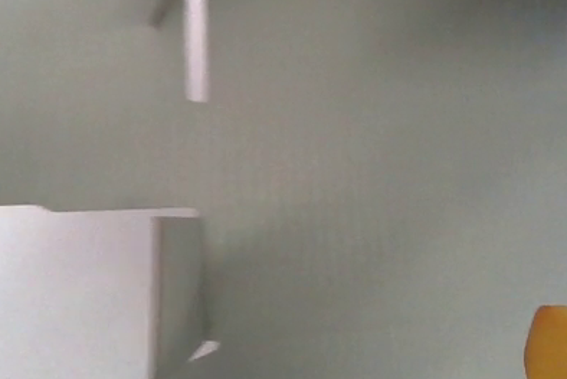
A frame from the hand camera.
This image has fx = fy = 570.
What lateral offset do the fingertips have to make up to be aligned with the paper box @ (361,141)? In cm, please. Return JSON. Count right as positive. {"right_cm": 3.5}
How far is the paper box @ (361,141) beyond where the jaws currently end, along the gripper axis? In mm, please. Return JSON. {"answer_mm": 92}
